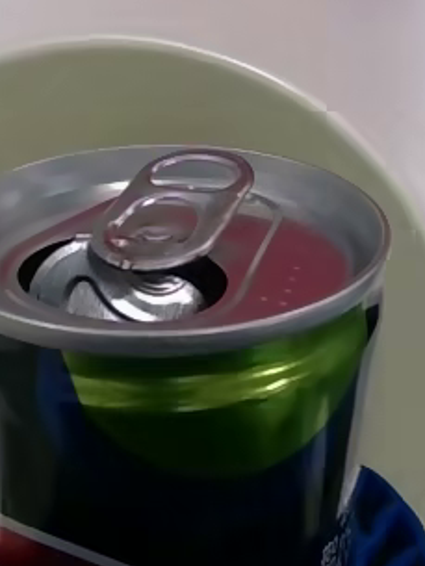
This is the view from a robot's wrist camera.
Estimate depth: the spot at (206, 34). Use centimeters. Close to 50.4 centimeters.
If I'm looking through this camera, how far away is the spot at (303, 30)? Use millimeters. I'd estimate 520 millimeters.
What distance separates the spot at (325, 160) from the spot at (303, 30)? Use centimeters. Best guess: 31.2 centimeters.
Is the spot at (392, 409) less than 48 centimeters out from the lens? yes
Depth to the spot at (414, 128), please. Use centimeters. It's roughly 51.6 centimeters from the lens.
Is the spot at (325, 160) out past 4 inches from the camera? yes
